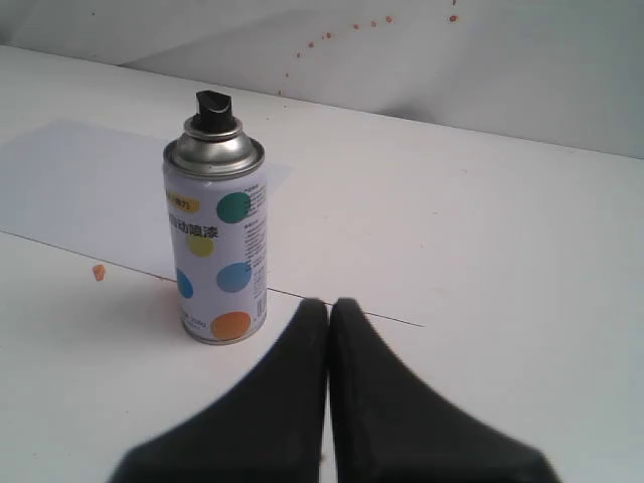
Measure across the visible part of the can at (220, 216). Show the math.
True size ≈ 5.8 cm
Endpoints: (170, 218), (267, 215)
Size in pixels = √((267 - 170)² + (218 - 215)²) = 97 px
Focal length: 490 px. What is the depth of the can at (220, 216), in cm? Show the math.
Distance = focal length · true size / size in pixels = 490 · 5.8 / 97 = 29.3 cm
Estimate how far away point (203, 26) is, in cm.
73.3
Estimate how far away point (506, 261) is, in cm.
44.5
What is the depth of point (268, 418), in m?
0.066
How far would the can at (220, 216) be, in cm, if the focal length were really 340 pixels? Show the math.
Distance = focal length · true size / size in pixels = 340 · 5.8 / 97 = 20.3 cm
